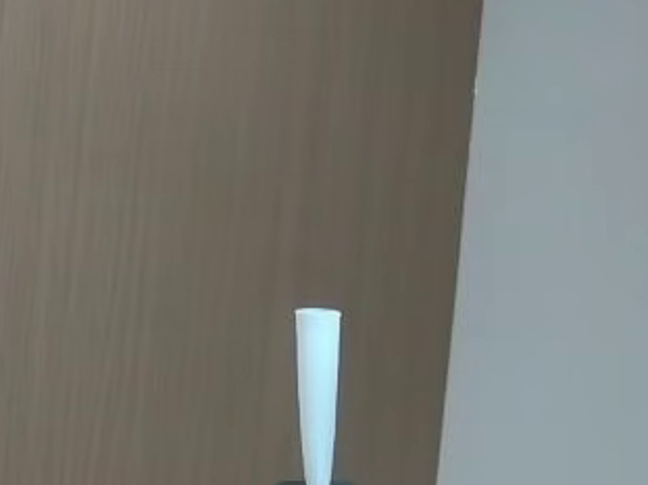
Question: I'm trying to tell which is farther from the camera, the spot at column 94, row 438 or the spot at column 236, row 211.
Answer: the spot at column 236, row 211

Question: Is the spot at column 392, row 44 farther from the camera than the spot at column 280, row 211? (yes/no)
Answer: yes

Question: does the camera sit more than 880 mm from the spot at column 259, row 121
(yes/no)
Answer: no

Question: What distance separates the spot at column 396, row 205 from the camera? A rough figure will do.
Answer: It's roughly 733 mm from the lens.

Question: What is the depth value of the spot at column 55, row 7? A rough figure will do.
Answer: Roughly 435 mm.

